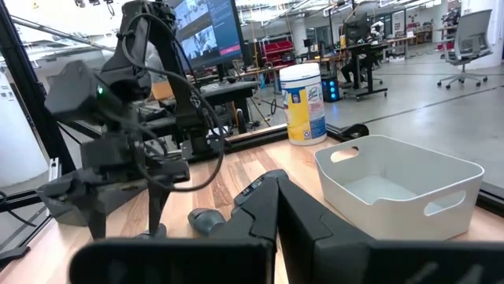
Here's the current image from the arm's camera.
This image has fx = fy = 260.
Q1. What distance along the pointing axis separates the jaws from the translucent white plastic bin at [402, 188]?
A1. Approximately 27.4 centimetres.

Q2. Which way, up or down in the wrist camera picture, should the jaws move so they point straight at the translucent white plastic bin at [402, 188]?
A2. Down.

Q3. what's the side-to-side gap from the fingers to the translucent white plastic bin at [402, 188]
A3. Right 23.9 centimetres.

